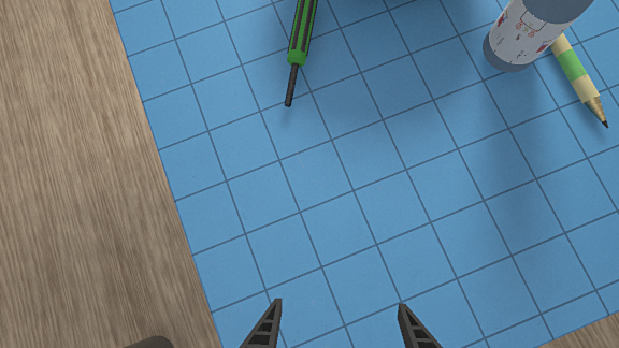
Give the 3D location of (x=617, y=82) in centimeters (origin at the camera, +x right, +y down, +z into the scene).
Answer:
(27.6, -8.2, 35.5)

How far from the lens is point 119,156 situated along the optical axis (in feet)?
3.47

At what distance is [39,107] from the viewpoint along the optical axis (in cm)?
109.9

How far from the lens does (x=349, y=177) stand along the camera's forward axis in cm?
34.4

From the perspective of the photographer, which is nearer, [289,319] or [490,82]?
[289,319]

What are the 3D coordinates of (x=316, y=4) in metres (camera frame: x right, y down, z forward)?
(0.007, -0.157, 0.373)

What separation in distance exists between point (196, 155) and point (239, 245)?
0.292 feet

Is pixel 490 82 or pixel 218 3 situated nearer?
pixel 490 82

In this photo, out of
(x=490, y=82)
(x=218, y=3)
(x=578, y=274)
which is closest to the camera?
(x=578, y=274)

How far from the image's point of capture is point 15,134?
3.555 ft

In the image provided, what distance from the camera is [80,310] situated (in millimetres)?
970

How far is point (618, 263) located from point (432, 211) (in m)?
0.15

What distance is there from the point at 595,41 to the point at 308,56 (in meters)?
0.26

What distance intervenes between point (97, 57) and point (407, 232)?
1.11m

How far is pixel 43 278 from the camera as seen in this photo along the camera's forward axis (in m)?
0.99

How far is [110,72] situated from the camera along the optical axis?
1.12m

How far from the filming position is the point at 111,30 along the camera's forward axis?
1146 mm
